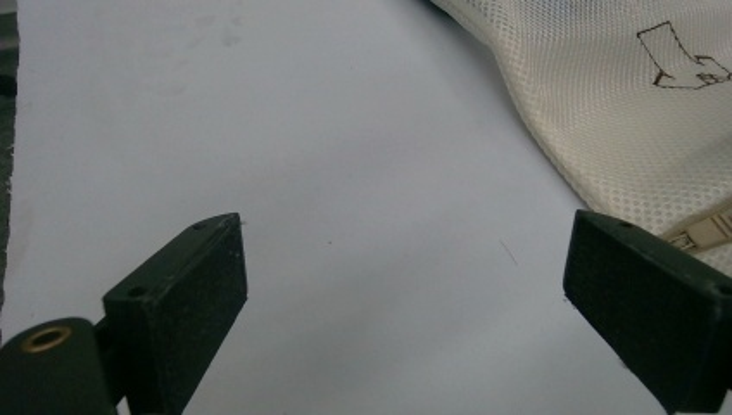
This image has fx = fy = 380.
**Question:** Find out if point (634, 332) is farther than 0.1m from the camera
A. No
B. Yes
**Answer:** A

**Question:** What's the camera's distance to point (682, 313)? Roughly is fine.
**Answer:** 0.06m

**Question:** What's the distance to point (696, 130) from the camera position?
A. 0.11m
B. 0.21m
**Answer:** B

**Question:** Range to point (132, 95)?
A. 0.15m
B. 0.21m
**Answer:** B

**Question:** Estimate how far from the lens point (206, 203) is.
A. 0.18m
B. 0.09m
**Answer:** A

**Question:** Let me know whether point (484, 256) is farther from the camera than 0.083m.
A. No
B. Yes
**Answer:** B

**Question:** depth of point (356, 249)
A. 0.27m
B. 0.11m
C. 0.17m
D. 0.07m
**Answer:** C

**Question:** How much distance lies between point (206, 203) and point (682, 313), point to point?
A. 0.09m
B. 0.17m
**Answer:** B

